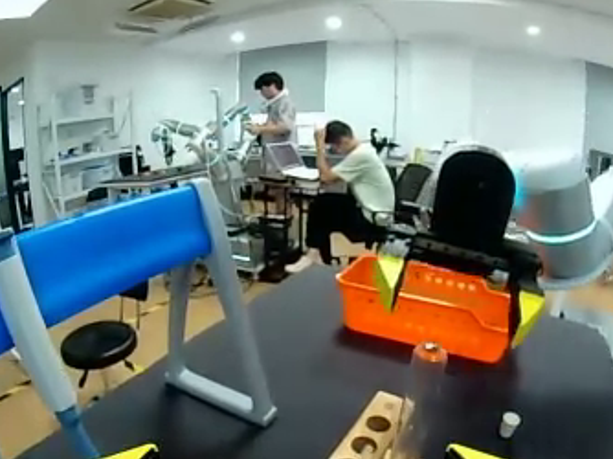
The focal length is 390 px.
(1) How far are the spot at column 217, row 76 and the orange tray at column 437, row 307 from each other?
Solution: The distance is about 6.43 meters.
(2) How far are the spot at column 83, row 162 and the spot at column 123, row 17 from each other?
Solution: The distance is about 1.80 meters.
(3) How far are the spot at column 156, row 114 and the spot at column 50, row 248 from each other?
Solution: The distance is about 5.57 meters.
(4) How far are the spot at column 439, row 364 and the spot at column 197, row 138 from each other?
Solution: The distance is about 2.86 meters.
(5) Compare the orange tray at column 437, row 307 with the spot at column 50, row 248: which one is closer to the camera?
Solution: That's the spot at column 50, row 248.
